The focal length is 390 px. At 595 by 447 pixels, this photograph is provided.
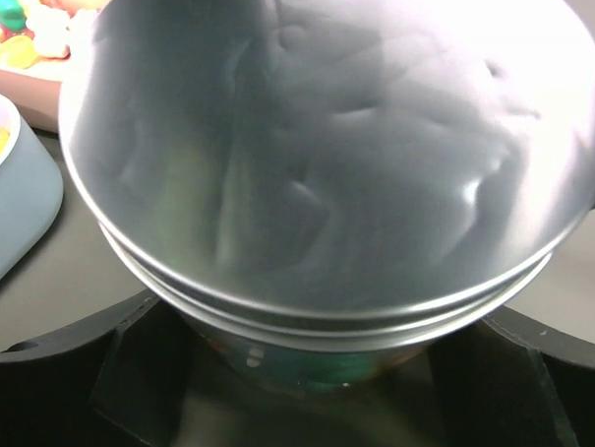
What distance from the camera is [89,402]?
0.246ft

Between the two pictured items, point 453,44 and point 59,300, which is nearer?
point 453,44

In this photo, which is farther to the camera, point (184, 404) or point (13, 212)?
point (13, 212)

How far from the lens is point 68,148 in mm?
61

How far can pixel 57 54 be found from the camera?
19.8 centimetres

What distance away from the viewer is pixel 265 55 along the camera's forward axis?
0.229ft

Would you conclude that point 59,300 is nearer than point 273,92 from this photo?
No

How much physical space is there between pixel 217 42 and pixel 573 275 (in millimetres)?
138

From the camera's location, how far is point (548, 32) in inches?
2.71

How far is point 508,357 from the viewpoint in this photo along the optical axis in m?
0.077

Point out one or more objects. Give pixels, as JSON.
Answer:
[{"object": "clear round jar", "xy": [318, 358]}]

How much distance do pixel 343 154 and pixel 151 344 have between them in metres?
0.077

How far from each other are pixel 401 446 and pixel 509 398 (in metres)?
0.046

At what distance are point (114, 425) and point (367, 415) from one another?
0.229 feet

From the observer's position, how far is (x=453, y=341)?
106mm

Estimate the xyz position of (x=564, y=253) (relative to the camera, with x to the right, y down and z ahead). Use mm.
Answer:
(98, 11, 138)

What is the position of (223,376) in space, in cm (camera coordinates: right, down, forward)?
(-2.4, 4.9, 12.3)

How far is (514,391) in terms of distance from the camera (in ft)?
0.245
